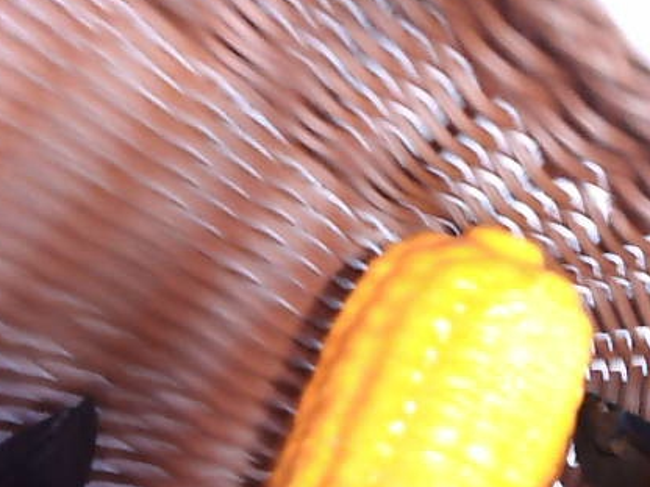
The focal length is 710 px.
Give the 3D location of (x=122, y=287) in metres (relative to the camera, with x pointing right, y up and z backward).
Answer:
(-0.031, -0.007, -0.108)

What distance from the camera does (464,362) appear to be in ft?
0.293

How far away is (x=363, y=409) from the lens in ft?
0.294

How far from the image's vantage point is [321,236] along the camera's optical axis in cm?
11.8

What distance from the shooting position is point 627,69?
12.3 cm

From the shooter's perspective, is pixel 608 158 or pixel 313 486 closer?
pixel 313 486

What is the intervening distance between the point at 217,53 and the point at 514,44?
5.1cm

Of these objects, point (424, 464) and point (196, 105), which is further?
point (196, 105)

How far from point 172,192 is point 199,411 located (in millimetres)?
34

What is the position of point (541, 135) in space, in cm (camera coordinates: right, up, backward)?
(3.9, 1.9, -12.7)

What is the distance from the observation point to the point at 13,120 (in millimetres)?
105

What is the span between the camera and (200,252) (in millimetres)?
112

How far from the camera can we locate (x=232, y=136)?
113 mm

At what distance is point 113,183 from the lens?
10.8 centimetres

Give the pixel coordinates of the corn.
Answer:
(428,440)

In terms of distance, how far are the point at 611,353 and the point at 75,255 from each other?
0.314 feet
